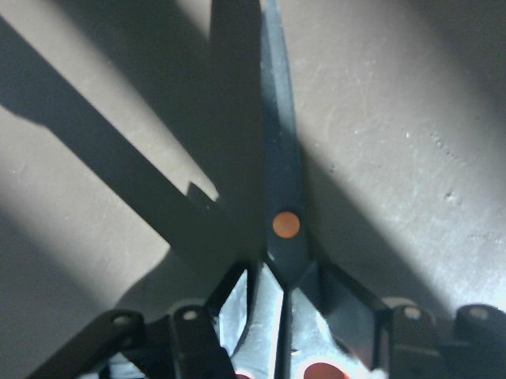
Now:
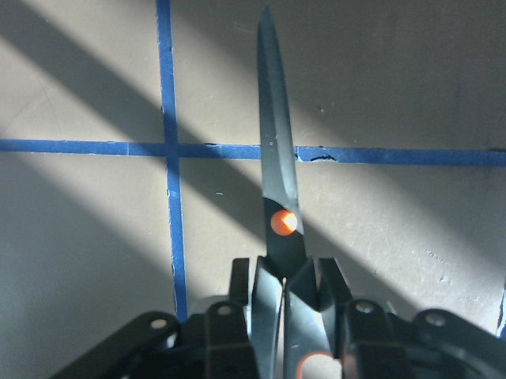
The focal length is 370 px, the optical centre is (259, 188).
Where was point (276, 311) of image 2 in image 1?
moved
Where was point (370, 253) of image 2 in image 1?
[330, 129]
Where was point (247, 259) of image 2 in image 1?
moved
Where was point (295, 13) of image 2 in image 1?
out of view
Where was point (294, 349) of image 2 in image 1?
moved
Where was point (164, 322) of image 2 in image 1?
on the gripper
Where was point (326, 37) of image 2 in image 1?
out of view
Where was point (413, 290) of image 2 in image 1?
[395, 213]
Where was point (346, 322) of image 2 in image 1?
on the gripper
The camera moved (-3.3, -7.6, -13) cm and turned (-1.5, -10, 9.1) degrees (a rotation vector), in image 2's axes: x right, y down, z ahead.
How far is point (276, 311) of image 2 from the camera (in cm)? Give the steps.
Match in image 1: it moved, so can't triangulate
Estimated depth ≈ 14.2 cm
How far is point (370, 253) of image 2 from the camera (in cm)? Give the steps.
Match in image 1: (330, 129)
Lens distortion: small
With the camera's turn undone = (330, 129) rotated by (1.5, 10, -9.1) degrees = (388, 100)
Parallax in y = 100 − 253 = -153 px
Pixels from centre = 100 − 188 = -88 px
Depth = (focal length × move down − pixels from centre × move ahead) / parallax = (370 × (-7.6) − (-88) × (-13)) / (-153) = (-2812 − 1144) / (-153) = -3956 / (-153) = 25.9 cm
